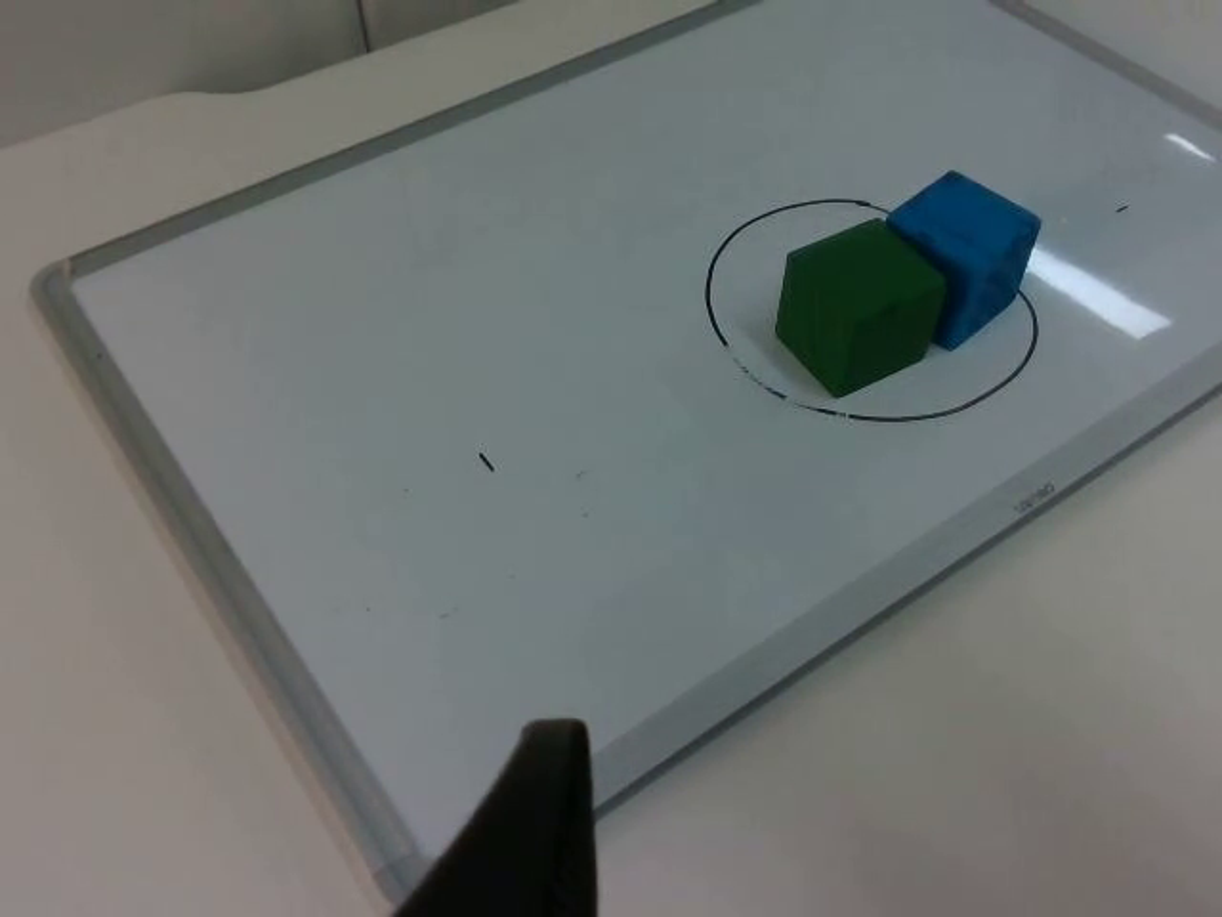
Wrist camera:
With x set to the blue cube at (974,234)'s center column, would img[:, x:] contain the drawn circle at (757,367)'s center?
no

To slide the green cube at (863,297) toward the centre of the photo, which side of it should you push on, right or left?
right

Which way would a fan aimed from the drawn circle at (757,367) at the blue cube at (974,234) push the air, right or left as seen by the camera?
right

